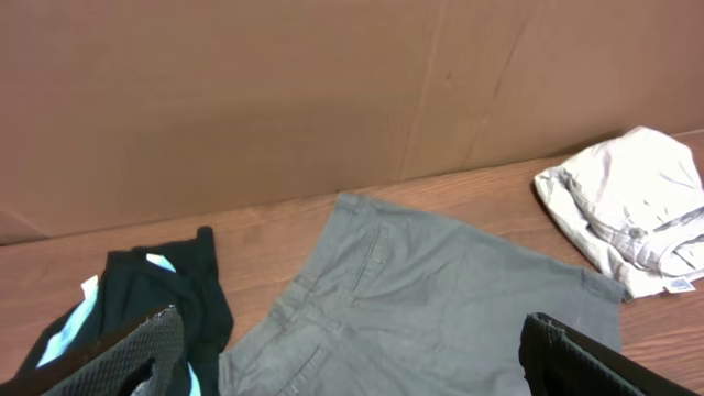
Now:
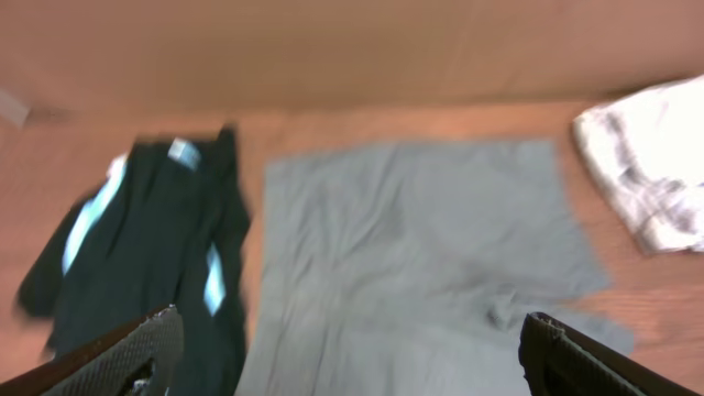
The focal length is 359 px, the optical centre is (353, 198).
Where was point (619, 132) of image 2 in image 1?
[576, 187]
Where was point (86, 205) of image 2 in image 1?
[56, 330]
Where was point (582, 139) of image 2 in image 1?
[545, 195]
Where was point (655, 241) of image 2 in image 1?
[631, 288]
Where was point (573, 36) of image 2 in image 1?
[516, 110]
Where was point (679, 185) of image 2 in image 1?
[638, 232]
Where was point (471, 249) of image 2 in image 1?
[460, 321]
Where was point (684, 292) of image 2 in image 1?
[674, 335]
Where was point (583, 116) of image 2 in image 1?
[542, 174]
